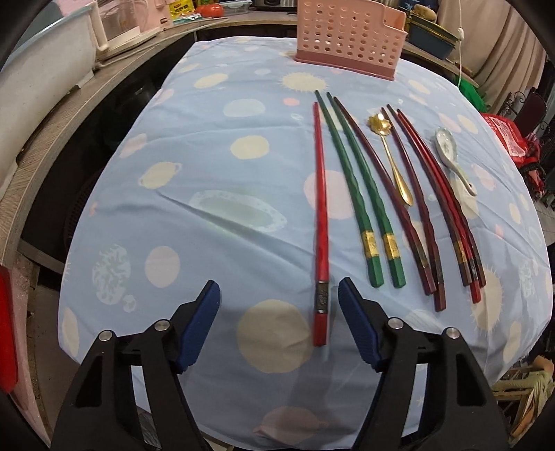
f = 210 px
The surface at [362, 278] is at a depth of 13.1 centimetres.
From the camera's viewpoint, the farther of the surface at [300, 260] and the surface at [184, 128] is the surface at [184, 128].
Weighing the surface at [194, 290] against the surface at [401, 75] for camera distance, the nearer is the surface at [194, 290].
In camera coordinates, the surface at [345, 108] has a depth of 21.7 centimetres.
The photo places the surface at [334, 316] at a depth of 12.0 centimetres.
